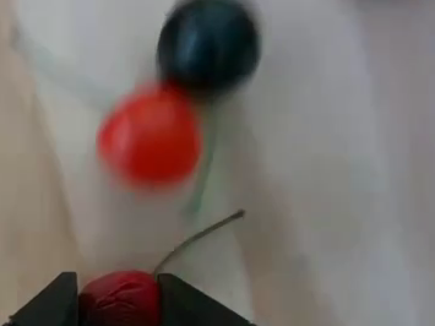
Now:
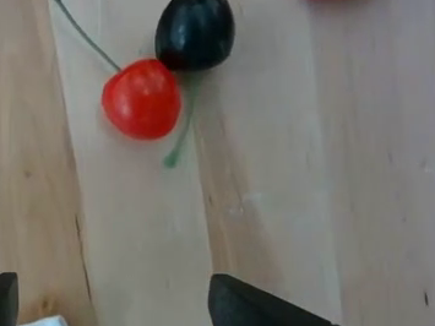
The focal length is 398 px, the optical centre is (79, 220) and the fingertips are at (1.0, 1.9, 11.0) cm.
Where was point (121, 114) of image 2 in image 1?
[124, 158]
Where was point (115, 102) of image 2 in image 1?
[116, 145]
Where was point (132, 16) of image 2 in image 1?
[126, 32]
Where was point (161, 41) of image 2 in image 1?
[165, 60]
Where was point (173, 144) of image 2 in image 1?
[193, 184]
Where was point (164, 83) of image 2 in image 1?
[174, 118]
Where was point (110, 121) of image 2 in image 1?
[111, 167]
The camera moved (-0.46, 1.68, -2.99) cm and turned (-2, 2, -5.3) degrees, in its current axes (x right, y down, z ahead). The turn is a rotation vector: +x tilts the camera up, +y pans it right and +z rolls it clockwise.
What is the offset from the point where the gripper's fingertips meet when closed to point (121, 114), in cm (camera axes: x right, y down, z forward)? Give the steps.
Same point in image 1: (124, 158)
Lens distortion: small
Without the rotation = (124, 158) rotated by (2, -2, 5.3) degrees = (116, 148)
Disparity in y = 148 − 114 = 34 px
Pixels from centre = 148 − 220 = -72 px
Depth = (focal length × move down − pixels from centre × move ahead) ÷ disparity = (398 × 1.68 − (-72) × (-2.99)) ÷ 34 = (668.64 − 215.28) ÷ 34 = 453.36 ÷ 34 = 13.3 cm
Right of the camera = (x − centre x) × depth ÷ focal length = (121 − 79) × 13.3 ÷ 398 = 1.4 cm
Down from the camera = (y − centre y) × depth ÷ focal length = (114 − 220) × 13.3 ÷ 398 = -3.5 cm
From the fingertips = (right, down, depth) − fingertips = (1.4, -3.5, 13.3) − (1.0, 1.9, 11.0) = (0.4, -5.4, 2.3) cm
Between the fingers? no
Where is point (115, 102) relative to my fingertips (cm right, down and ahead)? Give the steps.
Same point in image 1: (116, 145)
Lens distortion: small
Without the rotation = (116, 145) rotated by (2, -2, 5.3) degrees = (110, 134)
Disparity in y = 134 − 102 = 32 px
Pixels from centre = 134 − 220 = -86 px
Depth = (focal length × move down − pixels from centre × move ahead) ÷ disparity = (398 × 1.68 − (-86) × (-2.99)) ÷ 32 = (668.64 − 257.14) ÷ 32 = 411.5 ÷ 32 = 12.9 cm
Right of the camera = (x − centre x) × depth ÷ focal length = (115 − 79) × 12.9 ÷ 398 = 1.2 cm
Down from the camera = (y − centre y) × depth ÷ focal length = (102 − 220) × 12.9 ÷ 398 = -3.8 cm
From the fingertips = (right, down, depth) − fingertips = (1.2, -3.8, 12.9) − (1.0, 1.9, 11.0) = (0.2, -5.7, 1.9) cm
Between the fingers? no
